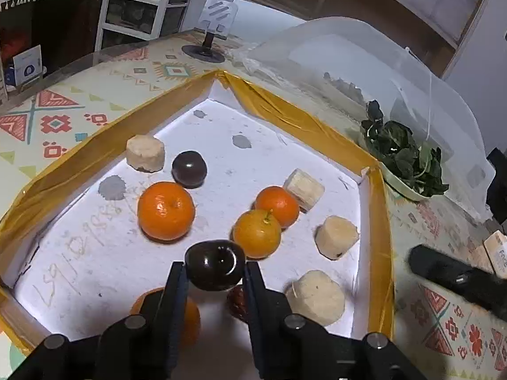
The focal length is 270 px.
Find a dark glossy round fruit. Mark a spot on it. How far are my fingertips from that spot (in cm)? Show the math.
Where the fingertips would meet: pixel (216, 270), depth: about 13.1 cm
Dark glossy round fruit: pixel (213, 263), depth: about 10.8 cm
Forward = object depth - fingertip depth = 10.8 - 13.1 = -2.3 cm
Right of the fingertips: about -0.1 cm
Down from the fingertips: about -0.9 cm
Total distance = sqrt(forward^2 + right^2 + down^2) = sqrt((-2.3)^2 + (-0.1)^2 + (-0.9)^2) = 2.5 cm
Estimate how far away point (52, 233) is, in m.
0.149
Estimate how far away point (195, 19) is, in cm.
130.8
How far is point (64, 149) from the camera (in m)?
0.201
